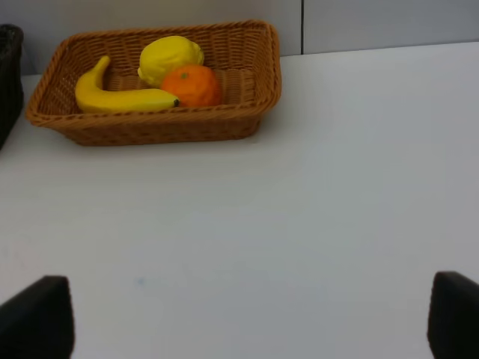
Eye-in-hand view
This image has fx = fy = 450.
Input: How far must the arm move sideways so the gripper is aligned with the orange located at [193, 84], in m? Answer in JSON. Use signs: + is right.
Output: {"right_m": -0.056}
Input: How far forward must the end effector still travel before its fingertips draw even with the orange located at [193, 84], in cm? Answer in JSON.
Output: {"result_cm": 43.6}
